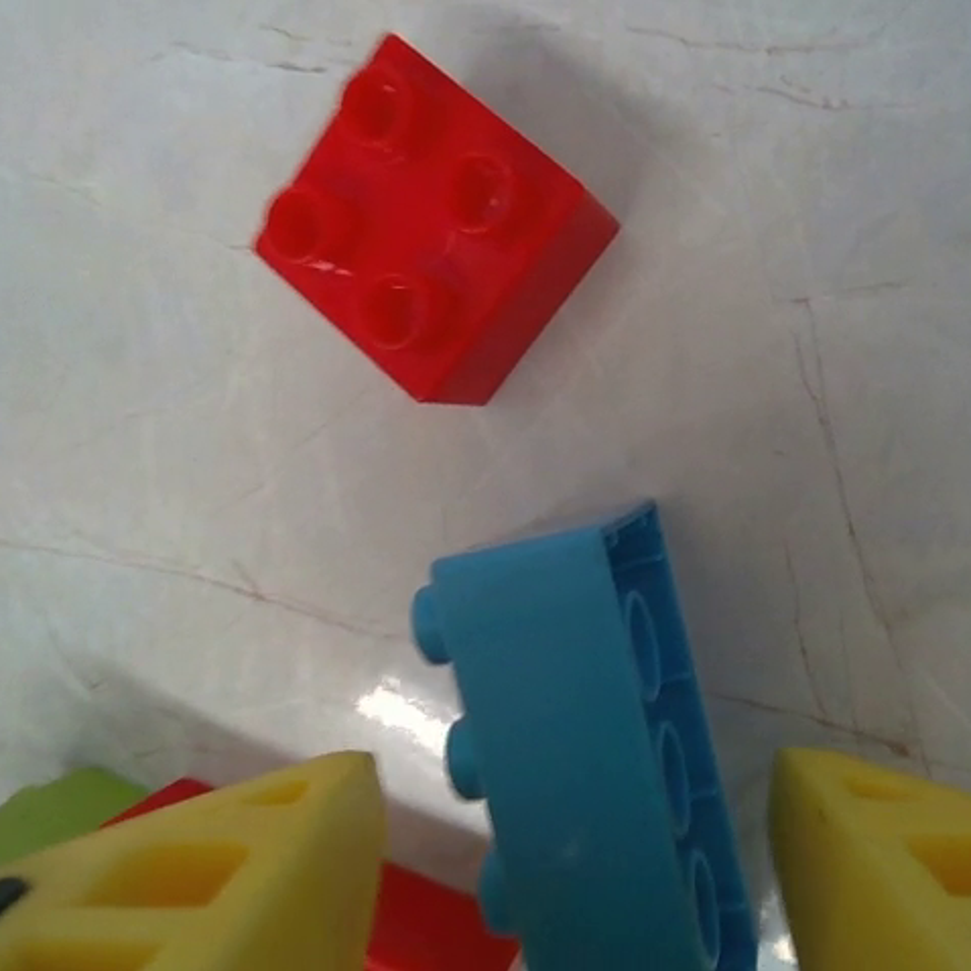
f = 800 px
Query: Ranking the objects by how close they appear to the image's bottom edge, closest first, does the light blue lego at (584,750) rank above the lone red lego at (433,218)?
Options: yes | no
Result: yes
Query: Suppose a caption reads 'the lone red lego at (433,218) appears on the right side of the light blue lego at (584,750)'. Is the caption correct?
Options: no | yes
Result: no
